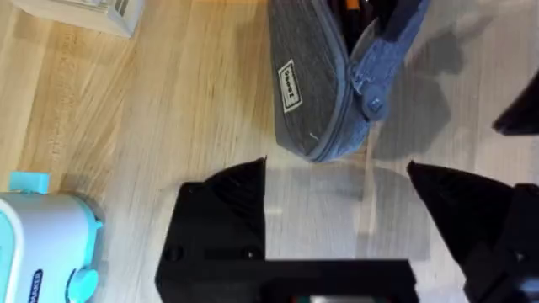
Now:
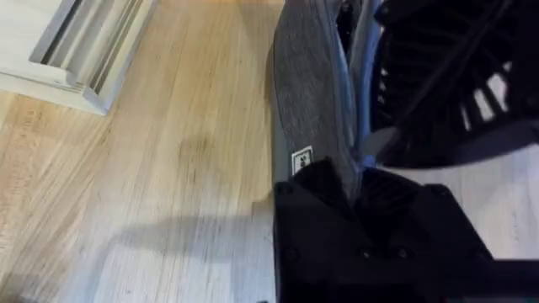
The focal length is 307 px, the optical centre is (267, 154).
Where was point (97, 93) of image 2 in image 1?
[121, 15]
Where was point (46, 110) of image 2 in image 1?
[80, 35]
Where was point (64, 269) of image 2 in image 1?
[108, 171]
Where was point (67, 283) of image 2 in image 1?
[111, 181]
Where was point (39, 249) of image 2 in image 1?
[86, 154]
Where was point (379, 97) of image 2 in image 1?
moved
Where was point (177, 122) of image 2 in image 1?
[195, 41]
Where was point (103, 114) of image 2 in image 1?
[128, 36]
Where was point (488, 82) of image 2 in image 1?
moved
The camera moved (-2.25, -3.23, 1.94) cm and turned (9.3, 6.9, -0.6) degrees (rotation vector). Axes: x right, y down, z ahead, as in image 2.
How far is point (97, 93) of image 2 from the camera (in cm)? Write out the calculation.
Same point in image 1: (121, 15)
Lens distortion: small
Without the rotation = (121, 15) rotated by (-9.3, -6.9, 0.6) degrees = (85, 63)
Shift in y = 63 − 93 = -30 px
Pixels from centre = 63 − 154 = -91 px
Depth = (focal length × move down − pixels from centre × move ahead) / shift = (307 × (-3.23) − (-91) × 1.94) / (-30) = (-991.61 − (-176.54)) / (-30) = -815.07 / (-30) = 27.2 cm
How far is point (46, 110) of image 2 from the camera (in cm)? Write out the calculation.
Same point in image 1: (80, 35)
Lens distortion: small
Without the rotation = (80, 35) rotated by (-9.3, -6.9, 0.6) degrees = (38, 80)
Shift in y = 80 − 110 = -30 px
Pixels from centre = 80 − 154 = -74 px
Depth = (focal length × move down − pixels from centre × move ahead) / shift = (307 × (-3.23) − (-74) × 1.94) / (-30) = (-991.61 − (-143.56)) / (-30) = -848.05 / (-30) = 28.3 cm
